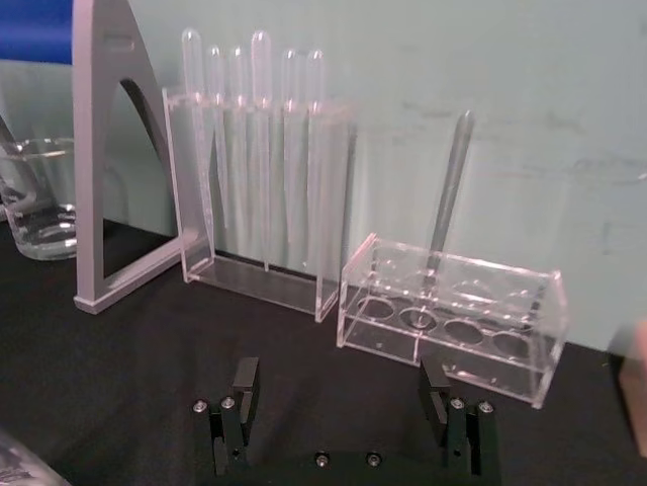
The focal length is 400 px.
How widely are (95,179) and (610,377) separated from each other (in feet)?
1.443

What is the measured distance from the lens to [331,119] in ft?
0.980

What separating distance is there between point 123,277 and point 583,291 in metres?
0.409

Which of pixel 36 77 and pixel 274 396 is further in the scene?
pixel 36 77

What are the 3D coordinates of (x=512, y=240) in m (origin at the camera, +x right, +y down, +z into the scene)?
(0.159, -0.002, 0.330)

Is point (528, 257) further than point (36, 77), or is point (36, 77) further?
point (36, 77)

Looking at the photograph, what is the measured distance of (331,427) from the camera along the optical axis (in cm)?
25.9

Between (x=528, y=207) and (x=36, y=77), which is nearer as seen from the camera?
(x=528, y=207)

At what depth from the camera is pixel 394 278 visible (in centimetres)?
37.4

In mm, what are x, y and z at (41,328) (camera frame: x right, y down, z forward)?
(-236, 72, 334)

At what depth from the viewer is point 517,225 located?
1.062 ft

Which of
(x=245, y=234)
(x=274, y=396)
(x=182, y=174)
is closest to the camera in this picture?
(x=274, y=396)

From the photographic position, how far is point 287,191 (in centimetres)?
39.7

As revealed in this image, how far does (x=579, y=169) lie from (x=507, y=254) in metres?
0.085

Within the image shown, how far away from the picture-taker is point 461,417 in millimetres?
133

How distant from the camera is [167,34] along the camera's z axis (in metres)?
0.393

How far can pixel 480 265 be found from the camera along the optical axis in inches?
13.44

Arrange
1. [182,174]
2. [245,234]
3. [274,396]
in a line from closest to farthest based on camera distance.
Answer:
[274,396] → [182,174] → [245,234]

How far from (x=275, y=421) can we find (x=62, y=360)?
17.5cm

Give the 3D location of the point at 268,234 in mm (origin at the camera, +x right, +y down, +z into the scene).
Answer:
(-56, -9, 426)

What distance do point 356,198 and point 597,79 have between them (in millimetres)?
201

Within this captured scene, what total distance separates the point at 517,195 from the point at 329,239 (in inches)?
6.34

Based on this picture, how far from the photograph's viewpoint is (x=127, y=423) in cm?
25.6
